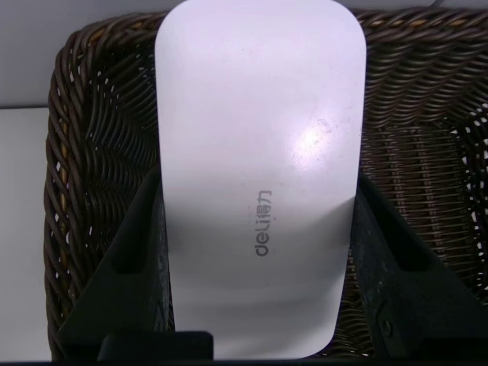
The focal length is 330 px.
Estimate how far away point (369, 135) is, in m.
0.250
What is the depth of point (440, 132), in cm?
25.4
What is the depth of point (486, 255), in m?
0.237
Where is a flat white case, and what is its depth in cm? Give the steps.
Pixel: (256, 168)
Endpoints: (161, 179), (357, 179)
Span in the image = 357 - 161 = 196 px
True span: about 6.7 cm
Depth = focal length * true span / span in the image = 330 * 6.7 / 196 = 11.3 cm
